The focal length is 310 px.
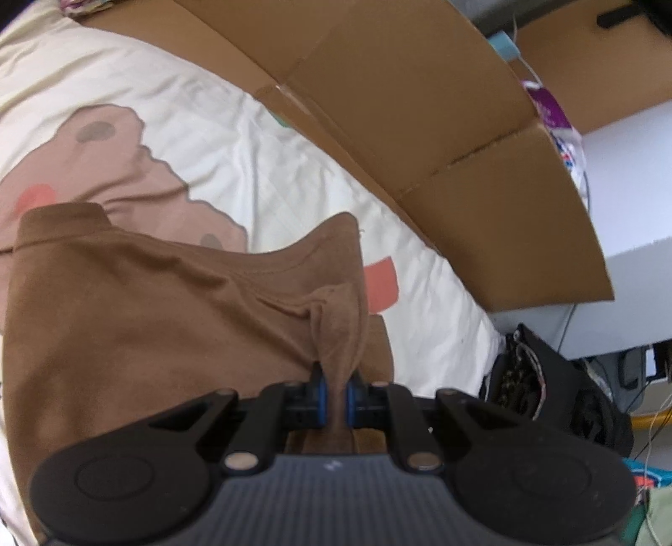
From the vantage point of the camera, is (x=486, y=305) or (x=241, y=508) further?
(x=486, y=305)

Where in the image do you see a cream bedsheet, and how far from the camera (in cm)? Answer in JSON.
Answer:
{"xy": [261, 177], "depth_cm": 25.3}

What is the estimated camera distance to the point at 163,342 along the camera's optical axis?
14.3cm

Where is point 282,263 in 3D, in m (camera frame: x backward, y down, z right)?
(-0.184, -0.017, -0.031)

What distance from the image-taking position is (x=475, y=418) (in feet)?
0.250

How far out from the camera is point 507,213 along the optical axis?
0.947 ft

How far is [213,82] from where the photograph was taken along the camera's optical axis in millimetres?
243

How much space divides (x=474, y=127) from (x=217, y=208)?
0.256m

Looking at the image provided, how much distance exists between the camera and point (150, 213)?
0.631ft

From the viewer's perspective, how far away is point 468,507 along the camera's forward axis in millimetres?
42

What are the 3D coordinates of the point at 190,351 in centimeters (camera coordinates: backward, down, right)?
(-14.8, 3.1, -7.6)

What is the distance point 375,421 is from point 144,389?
117 millimetres

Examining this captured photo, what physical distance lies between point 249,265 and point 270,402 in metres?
0.111

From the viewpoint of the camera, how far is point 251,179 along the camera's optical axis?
0.247 metres

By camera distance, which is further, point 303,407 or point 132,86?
point 132,86

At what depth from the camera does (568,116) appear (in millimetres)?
380

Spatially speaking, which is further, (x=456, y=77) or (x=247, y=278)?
(x=456, y=77)

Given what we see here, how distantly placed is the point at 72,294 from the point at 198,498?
143 mm
